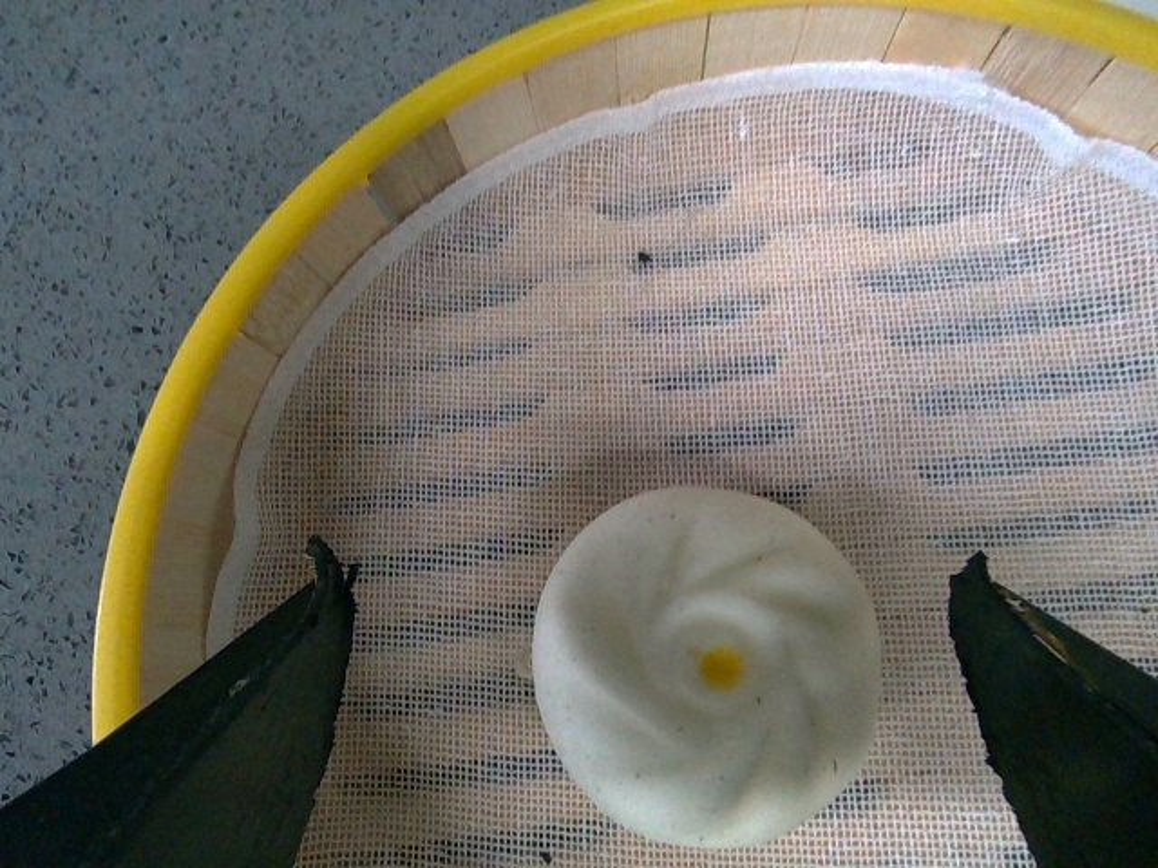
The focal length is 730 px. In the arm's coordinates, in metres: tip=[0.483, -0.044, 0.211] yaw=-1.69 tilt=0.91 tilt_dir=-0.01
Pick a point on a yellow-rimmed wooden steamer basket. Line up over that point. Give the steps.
Yellow-rimmed wooden steamer basket: at (1079, 58)
Going straight down, the gripper lands at: (642, 598)
Gap right in the image ≈ 0.076 m
Gap up in the image ≈ 0.092 m
Image right, in the arm's axes = (cos(yaw), sin(yaw)) = (cos(-1.69), sin(-1.69)) = (-0.119, -0.993)
Image up, in the arm's axes = (-sin(yaw), cos(yaw)) = (0.993, -0.119)
Move = gap right · image right + gap up · image up = 0.076 · (-0.119, -0.993) + 0.092 · (0.993, -0.119) = (0.082, -0.086) m
New position = tip + move = (0.483, -0.044) + (0.082, -0.086) = (0.565, -0.130) m
Distance to move = √(0.082² + (-0.086)²) = 0.119 m
Lined up before the move (within 0.02 m)? 0.119 ≥ 0.02, so no
